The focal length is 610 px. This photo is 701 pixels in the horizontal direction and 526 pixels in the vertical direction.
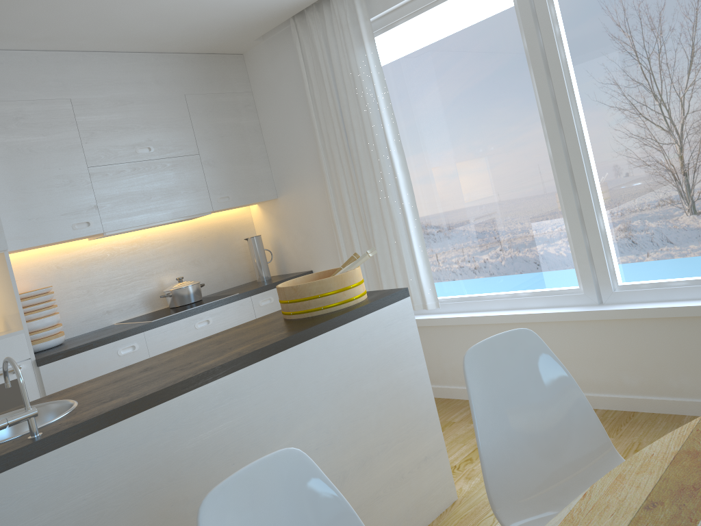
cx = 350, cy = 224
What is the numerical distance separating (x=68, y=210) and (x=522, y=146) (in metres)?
2.68

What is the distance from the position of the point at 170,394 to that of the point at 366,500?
0.93 meters

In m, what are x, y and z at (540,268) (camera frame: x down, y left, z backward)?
(0.25, -1.07, -3.40)

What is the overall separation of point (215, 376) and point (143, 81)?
2.79 meters

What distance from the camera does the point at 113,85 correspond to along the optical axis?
3.94 meters

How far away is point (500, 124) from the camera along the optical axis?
11.2 feet

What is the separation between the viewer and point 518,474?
5.18 ft

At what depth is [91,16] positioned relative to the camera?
334cm

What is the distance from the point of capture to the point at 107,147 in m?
3.85

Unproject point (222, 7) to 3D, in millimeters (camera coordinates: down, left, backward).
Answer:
(-1315, 772, -3664)

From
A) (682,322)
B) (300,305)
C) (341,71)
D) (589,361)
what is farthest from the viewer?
(341,71)

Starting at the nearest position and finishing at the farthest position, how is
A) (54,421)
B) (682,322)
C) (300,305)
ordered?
(54,421) → (300,305) → (682,322)

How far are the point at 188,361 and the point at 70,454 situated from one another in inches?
22.2

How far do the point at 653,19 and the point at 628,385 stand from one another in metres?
1.78

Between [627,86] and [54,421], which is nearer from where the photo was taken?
[54,421]

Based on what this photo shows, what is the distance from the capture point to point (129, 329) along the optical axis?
11.7 feet

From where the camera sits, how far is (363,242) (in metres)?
4.08

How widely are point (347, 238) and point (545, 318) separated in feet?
4.82

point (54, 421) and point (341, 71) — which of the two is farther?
point (341, 71)

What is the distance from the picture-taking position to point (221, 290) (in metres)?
4.72

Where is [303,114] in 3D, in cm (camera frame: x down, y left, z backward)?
(-79, 34, -437)

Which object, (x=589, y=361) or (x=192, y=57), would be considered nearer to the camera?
(x=589, y=361)

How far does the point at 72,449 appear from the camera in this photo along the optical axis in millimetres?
1598
